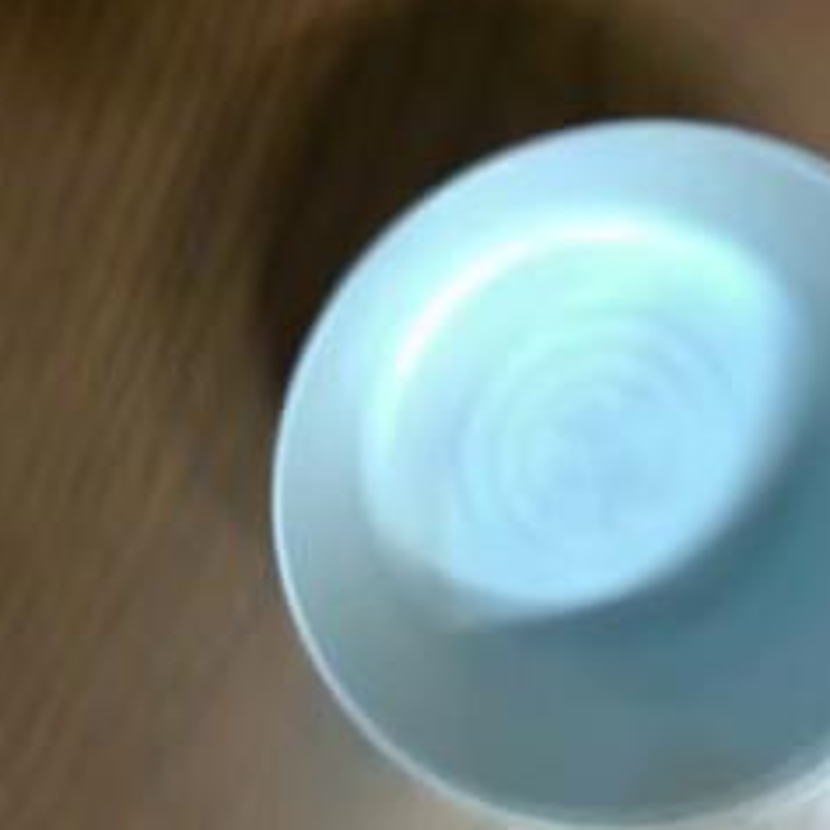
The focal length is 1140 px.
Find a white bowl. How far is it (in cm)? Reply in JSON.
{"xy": [642, 446], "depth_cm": 23.1}
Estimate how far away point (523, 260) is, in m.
0.218
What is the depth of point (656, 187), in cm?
20.1
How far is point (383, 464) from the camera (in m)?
0.223
